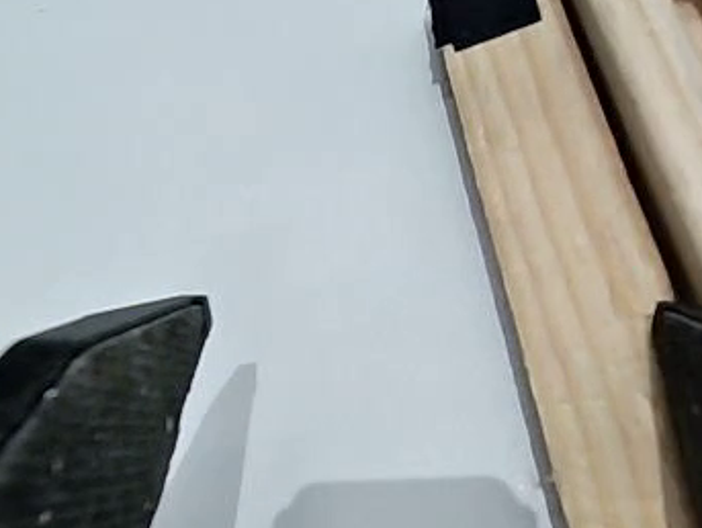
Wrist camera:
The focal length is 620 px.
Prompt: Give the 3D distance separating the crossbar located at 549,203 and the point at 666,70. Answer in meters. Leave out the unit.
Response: 0.030

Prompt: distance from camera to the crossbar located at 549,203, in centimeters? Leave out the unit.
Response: 10.6

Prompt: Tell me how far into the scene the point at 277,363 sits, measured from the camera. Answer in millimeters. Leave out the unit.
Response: 125

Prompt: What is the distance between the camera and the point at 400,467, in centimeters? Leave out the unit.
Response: 10.7

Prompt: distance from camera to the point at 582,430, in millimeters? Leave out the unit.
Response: 90

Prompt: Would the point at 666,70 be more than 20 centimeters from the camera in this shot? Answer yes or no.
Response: no

